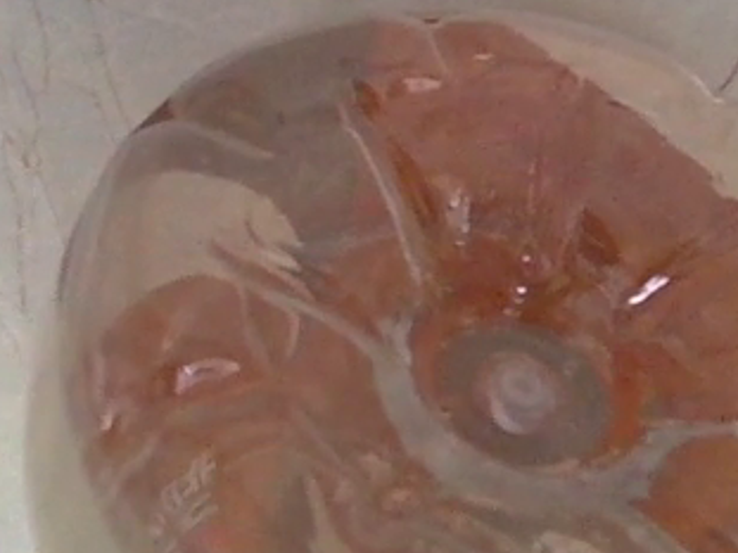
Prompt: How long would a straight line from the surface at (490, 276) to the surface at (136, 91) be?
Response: 1.8 inches

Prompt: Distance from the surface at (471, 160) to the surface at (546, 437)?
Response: 1.1 inches

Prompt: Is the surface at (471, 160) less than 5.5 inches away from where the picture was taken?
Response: Yes

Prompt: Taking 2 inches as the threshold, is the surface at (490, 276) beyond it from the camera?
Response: Yes

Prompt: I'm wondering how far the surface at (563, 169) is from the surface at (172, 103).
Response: 1.8 inches

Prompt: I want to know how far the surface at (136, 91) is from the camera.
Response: 4.1 inches

